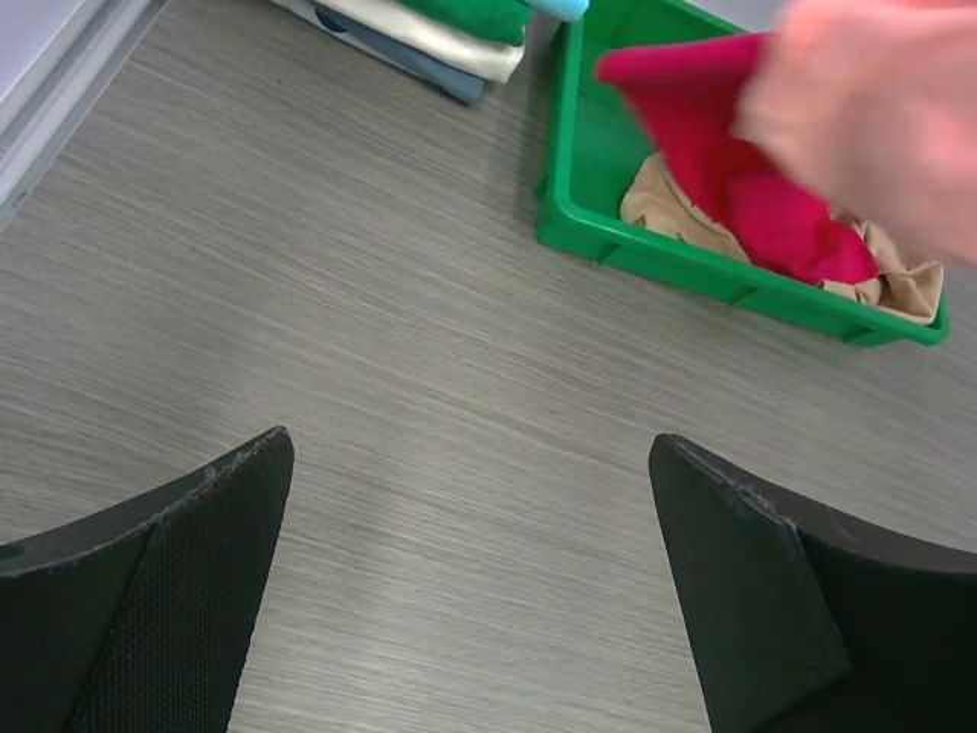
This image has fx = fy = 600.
> How far from the tips of my gripper is the beige t-shirt at (x=672, y=206), in millimetres? Format: JSON
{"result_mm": 401}
> Suppose you drive the end effector forward by 200 mm. Would you still come up short of the red t-shirt at (x=733, y=153)? Format: JSON
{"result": true}
> Camera-to-green tray at (x=672, y=260) range, in millimetres? Format: JSON
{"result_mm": 420}
> Lateral offset, tool tip to the green tray at (x=672, y=260), in millimetres? Format: JSON Use signs: + is left.
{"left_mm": -133}
